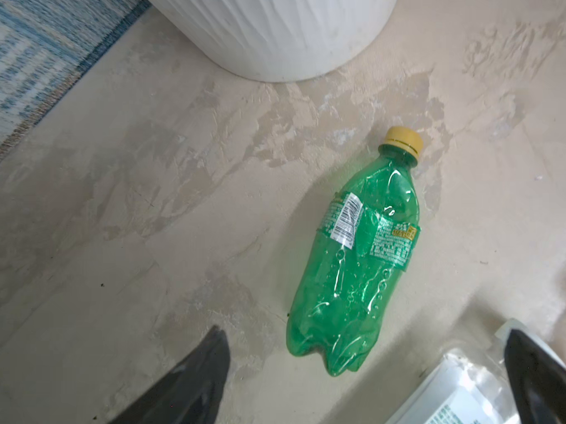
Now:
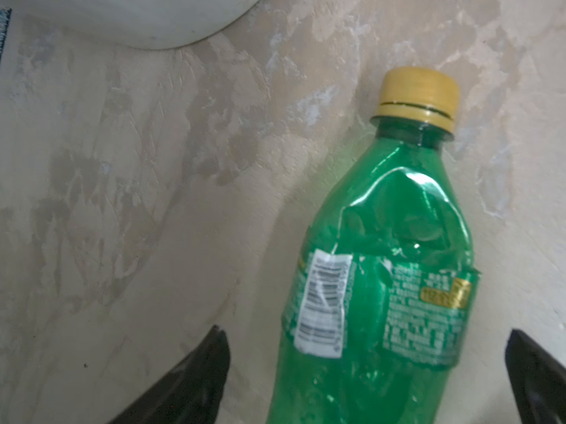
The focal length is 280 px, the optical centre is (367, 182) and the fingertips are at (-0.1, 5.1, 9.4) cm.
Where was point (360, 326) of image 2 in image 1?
[361, 239]
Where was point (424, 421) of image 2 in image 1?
[384, 299]
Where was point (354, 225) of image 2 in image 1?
[367, 189]
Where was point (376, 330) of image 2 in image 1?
[367, 247]
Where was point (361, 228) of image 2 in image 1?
[370, 192]
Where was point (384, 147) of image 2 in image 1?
[383, 161]
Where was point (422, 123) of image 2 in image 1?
[405, 151]
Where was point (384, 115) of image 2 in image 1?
[388, 144]
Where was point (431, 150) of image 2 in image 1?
[405, 168]
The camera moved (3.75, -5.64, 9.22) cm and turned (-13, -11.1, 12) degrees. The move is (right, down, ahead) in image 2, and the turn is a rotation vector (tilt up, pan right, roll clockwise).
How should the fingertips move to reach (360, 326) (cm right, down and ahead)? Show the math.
Same point in image 1: (361, 239)
Lens distortion: small
Corrected for the turn = (361, 239) rotated by (13, 11.1, -12) degrees = (421, 170)
Shift in y = 170 − 326 = -156 px
Pixels from centre = 170 − 182 = -12 px
Depth = (focal length × move down − pixels from centre × move ahead) / shift = (280 × (-5.64) − (-12) × 9.22) / (-156) = (-1579.2 − (-110.64)) / (-156) = -1468.56 / (-156) = 9.4 cm
Right of the camera ≈ -0.2 cm
Down from the camera ≈ 4.5 cm
From the fingertips = (right, down, depth) − fingertips = (-0.2, 4.5, 9.4) − (-0.1, 5.1, 9.4) = (-0.1, -0.6, 0.0) cm
Would closing now pinch that exact spot? yes
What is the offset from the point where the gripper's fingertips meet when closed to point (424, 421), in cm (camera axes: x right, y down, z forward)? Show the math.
Same point in image 1: (384, 299)
Lens distortion: small
Corrected for the turn = (384, 299) rotated by (13, 11.1, -12) degrees = (454, 222)
Shift in y = 222 − 421 = -199 px
Pixels from centre = 222 − 182 = 40 px
Depth = (focal length × move down − pixels from centre × move ahead) / shift = (280 × (-5.64) − 40 × 9.22) / (-199) = (-1579.2 − 368.8) / (-199) = -1948 / (-199) = 9.8 cm
Right of the camera ≈ 2.0 cm
Down from the camera ≈ 7.8 cm
From the fingertips = (right, down, depth) − fingertips = (2.0, 7.8, 9.8) − (-0.1, 5.1, 9.4) = (2.1, 2.7, 0.4) cm
Would closing now pinch that exact spot? no
